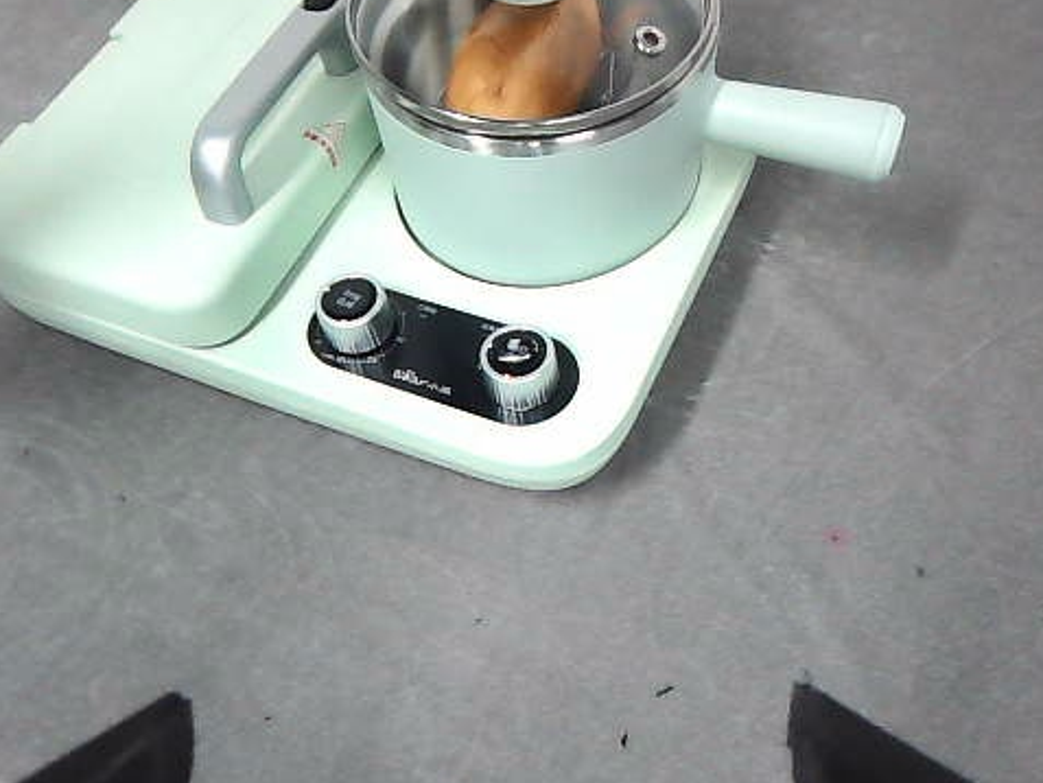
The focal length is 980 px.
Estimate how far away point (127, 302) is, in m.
0.46
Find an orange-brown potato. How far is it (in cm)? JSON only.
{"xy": [523, 60], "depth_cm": 42.8}
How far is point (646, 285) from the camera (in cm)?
45.9
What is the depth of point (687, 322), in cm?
51.4
